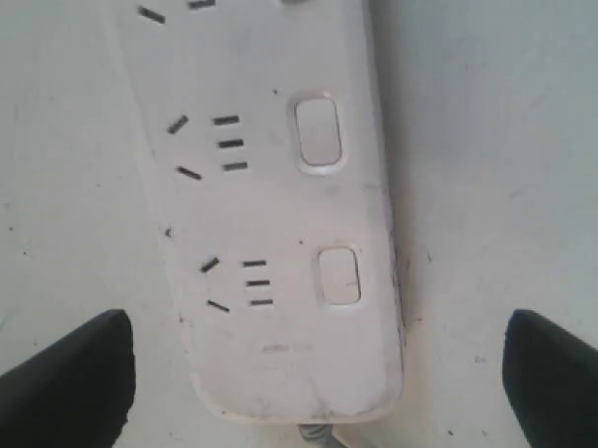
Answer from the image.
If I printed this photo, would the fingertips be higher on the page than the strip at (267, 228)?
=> No.
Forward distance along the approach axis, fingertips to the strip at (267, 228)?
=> About 0.026 metres along the axis.
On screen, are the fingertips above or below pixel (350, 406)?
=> In the shot, the fingertips are above pixel (350, 406).
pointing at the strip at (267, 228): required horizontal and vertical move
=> About 0.015 metres left and 0.020 metres up.
